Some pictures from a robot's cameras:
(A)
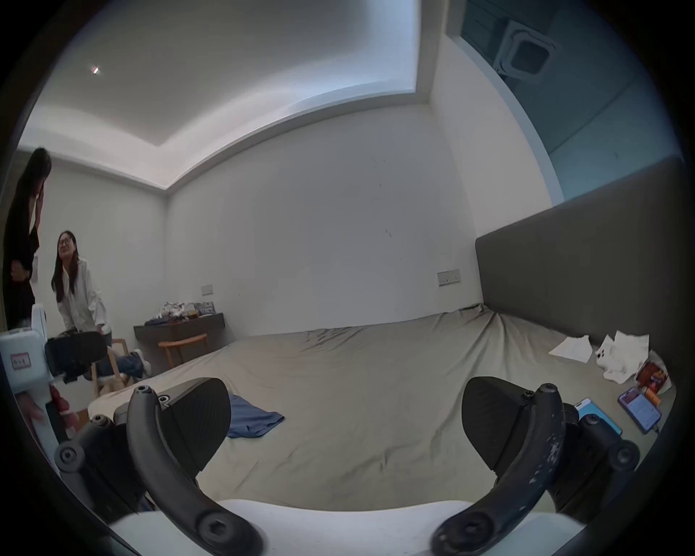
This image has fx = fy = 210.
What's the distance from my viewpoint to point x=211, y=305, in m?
About 1.8 metres.
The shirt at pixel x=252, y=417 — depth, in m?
About 0.5 metres.
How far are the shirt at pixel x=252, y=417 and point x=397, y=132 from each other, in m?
About 2.1 metres.
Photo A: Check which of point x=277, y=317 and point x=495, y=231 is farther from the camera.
Point x=277, y=317.
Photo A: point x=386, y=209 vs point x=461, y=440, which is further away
Point x=386, y=209.
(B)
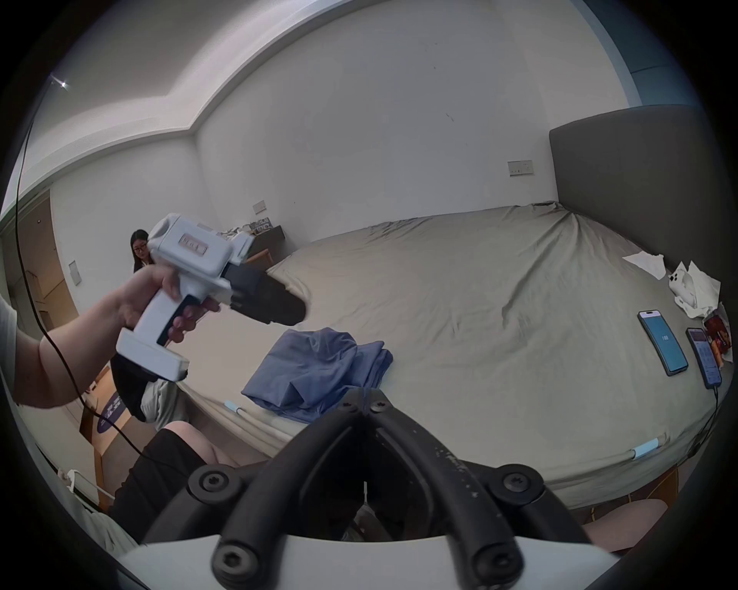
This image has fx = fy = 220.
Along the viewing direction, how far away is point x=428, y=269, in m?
About 0.7 metres.
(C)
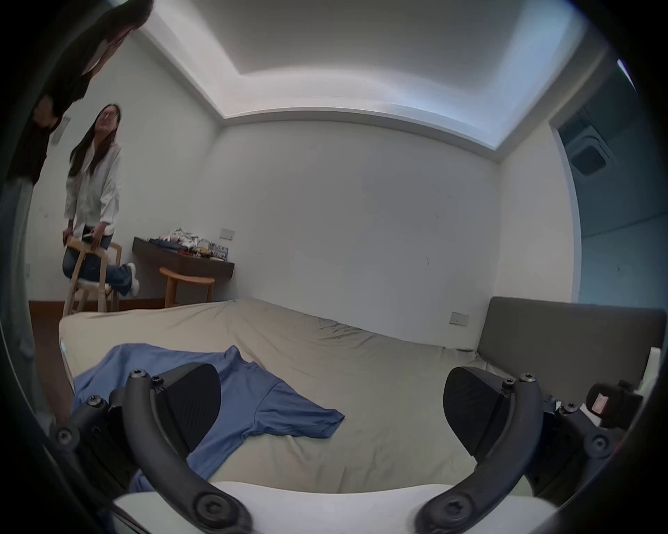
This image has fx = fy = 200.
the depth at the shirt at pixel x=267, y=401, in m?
About 0.4 metres.
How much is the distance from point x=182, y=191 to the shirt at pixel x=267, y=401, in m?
About 2.3 metres.
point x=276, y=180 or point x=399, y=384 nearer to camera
Point x=399, y=384.
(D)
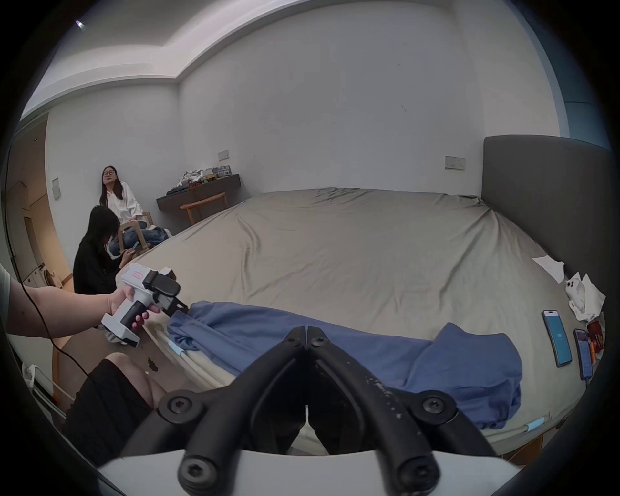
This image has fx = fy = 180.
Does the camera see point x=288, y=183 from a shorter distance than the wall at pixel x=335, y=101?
No.
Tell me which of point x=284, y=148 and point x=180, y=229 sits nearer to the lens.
Point x=284, y=148.
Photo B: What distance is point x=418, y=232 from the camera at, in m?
About 1.1 metres.
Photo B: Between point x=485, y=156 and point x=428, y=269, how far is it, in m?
About 1.1 metres.
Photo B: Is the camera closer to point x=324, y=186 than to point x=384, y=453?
No.
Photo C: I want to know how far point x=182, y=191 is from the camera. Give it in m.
About 1.7 metres.
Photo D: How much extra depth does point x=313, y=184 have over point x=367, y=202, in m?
About 0.5 metres.
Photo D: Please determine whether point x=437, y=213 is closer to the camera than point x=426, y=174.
Yes.
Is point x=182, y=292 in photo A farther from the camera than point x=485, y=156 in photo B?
Yes.
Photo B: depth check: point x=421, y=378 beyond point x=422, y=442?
Yes.
